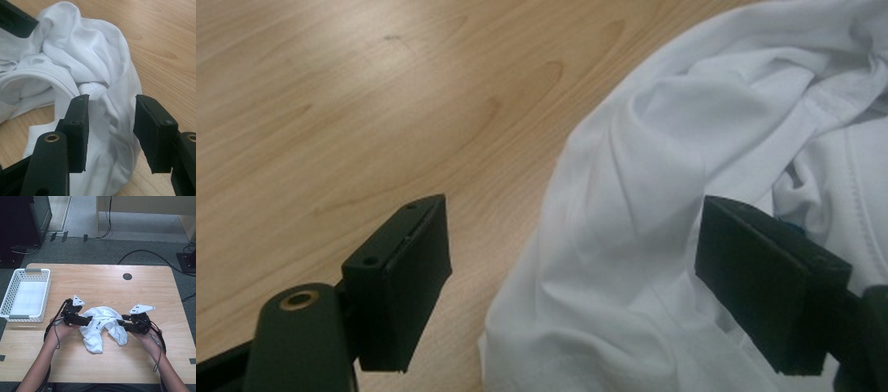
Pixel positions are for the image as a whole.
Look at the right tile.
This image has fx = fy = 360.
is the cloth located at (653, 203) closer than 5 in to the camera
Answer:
Yes
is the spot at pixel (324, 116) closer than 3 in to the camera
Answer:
No
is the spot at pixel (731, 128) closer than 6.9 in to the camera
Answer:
Yes
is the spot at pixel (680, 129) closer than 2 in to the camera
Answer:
No
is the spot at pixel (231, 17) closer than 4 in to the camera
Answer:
No
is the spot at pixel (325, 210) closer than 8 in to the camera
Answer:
Yes
